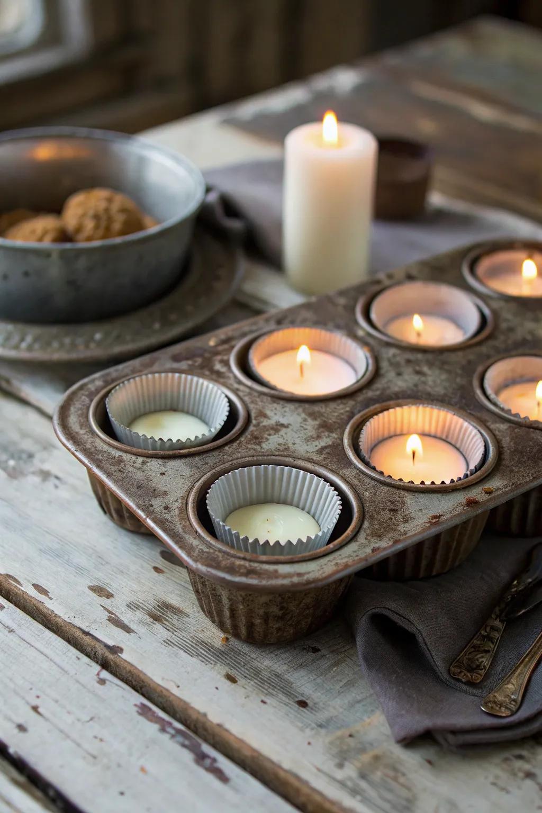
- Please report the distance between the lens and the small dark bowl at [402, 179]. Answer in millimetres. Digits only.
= 908
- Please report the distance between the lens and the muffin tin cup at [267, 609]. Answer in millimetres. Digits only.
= 620
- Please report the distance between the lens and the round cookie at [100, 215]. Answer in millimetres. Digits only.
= 787
